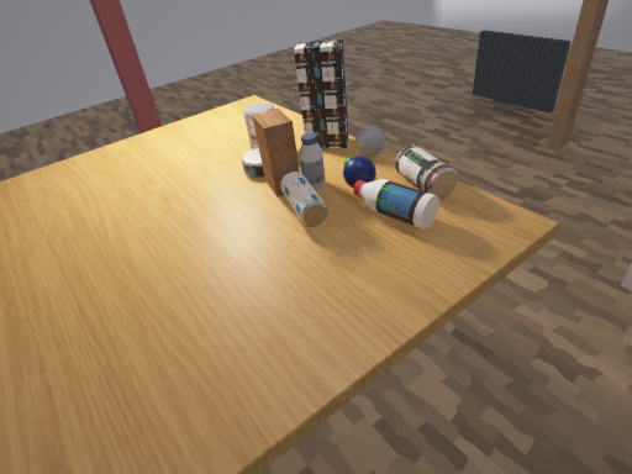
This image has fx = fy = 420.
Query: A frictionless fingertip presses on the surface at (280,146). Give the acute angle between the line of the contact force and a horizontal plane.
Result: 0 deg
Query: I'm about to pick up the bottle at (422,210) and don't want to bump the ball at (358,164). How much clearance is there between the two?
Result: 0.8 centimeters
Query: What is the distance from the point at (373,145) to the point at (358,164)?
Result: 13.1 centimeters
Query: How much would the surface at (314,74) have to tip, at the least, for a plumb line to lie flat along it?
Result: 0 deg
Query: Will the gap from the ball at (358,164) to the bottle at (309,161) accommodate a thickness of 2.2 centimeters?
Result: Yes
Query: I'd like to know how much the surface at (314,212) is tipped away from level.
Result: 89 deg
